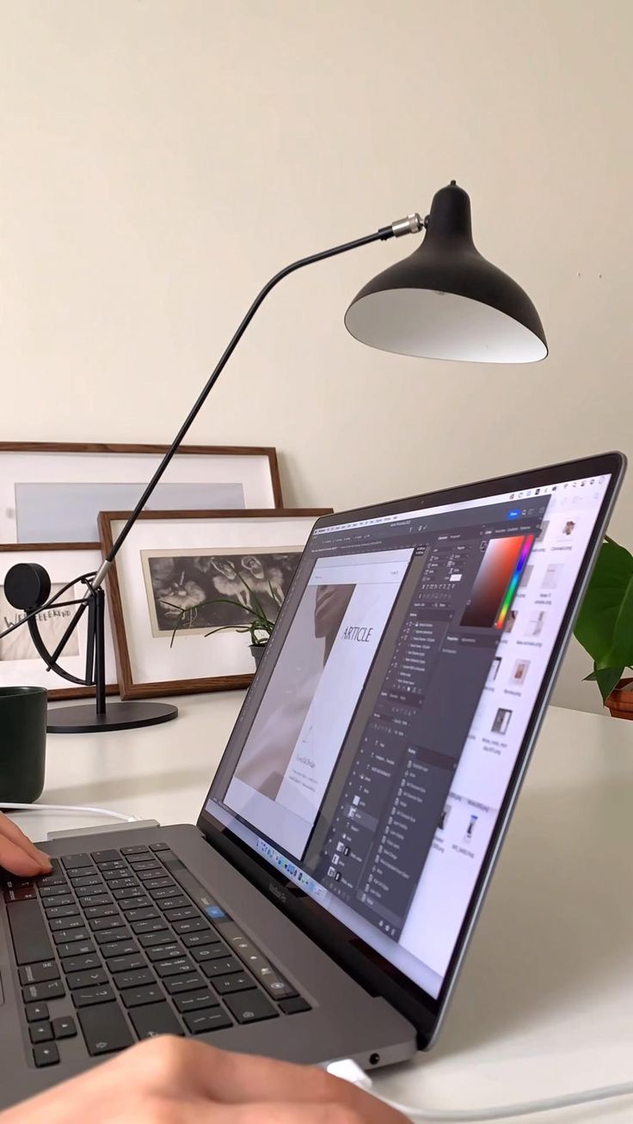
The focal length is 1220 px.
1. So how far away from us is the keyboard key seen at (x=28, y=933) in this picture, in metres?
0.658 metres
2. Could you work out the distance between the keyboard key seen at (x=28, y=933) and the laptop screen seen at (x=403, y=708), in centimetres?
23.6 centimetres
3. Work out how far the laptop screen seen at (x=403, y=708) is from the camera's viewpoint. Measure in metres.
0.651 metres
